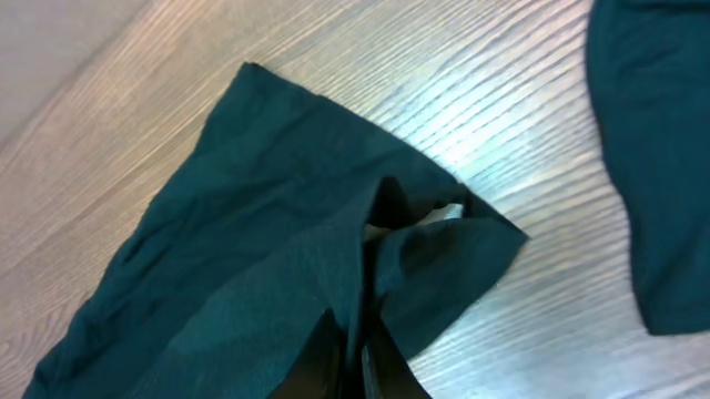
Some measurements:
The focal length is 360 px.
more distant: the spot at pixel [368, 39] or the spot at pixel [687, 137] - The spot at pixel [368, 39]
true distance the spot at pixel [687, 137] to the spot at pixel [93, 147] - 58 cm
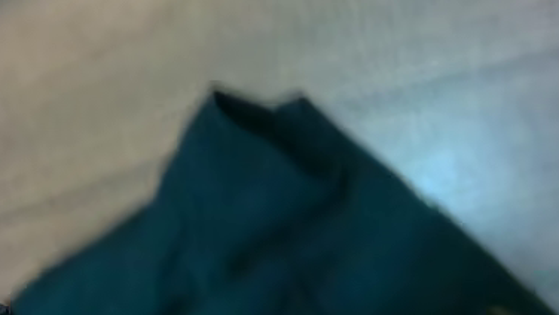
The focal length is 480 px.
true distance the spot at pixel [390, 241] to the spot at pixel [524, 236] - 5 cm
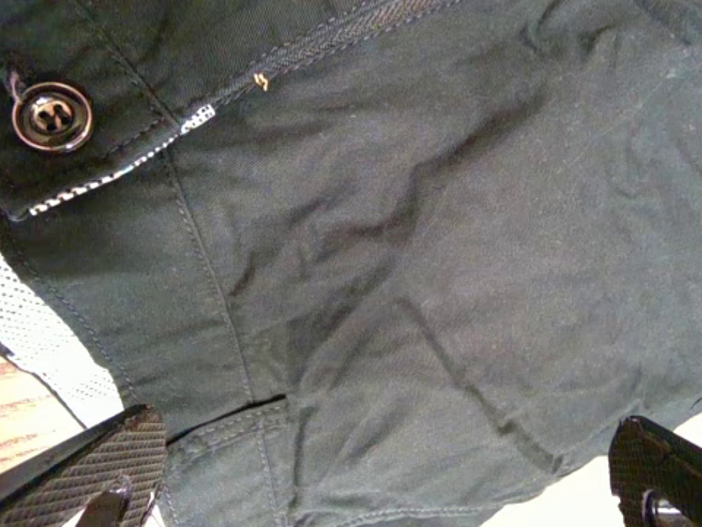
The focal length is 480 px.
true distance the spot at pixel [285, 170] to the spot at pixel [398, 290] - 6 cm
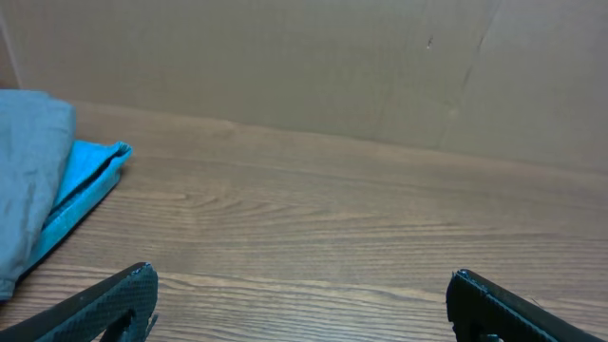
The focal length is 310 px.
true distance the spot at pixel [468, 225] to the spot at pixel [291, 138] - 33 cm
